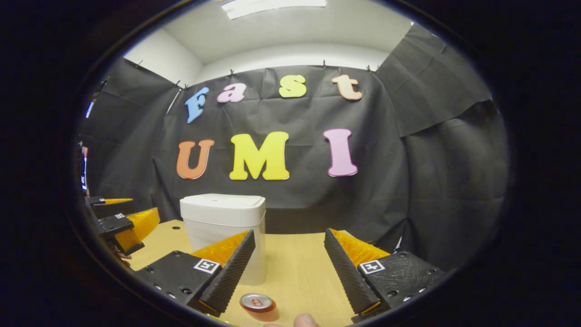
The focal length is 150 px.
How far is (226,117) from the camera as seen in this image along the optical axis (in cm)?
85.5

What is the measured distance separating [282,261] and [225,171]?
2.052 ft

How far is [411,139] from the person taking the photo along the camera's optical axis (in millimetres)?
592

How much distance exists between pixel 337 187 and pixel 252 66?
1418 millimetres

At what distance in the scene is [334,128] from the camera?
775mm

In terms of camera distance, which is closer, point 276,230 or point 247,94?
point 276,230

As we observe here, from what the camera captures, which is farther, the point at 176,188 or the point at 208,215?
the point at 176,188

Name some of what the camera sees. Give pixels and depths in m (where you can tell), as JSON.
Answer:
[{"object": "bin", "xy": [224, 231], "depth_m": 0.249}, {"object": "pop can", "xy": [257, 305]}]

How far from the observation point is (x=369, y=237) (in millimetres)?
687

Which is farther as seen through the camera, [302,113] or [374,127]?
[302,113]

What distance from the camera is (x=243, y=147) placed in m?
0.806

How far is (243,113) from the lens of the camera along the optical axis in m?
0.849

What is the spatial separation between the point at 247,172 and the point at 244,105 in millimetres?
519

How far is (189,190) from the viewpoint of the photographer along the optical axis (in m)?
0.780

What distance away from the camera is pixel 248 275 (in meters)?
0.252

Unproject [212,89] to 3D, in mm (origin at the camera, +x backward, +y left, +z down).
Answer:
(-937, 685, -774)

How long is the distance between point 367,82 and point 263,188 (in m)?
1.043

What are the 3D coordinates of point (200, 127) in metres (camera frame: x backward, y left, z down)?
(-0.856, 0.659, -0.330)
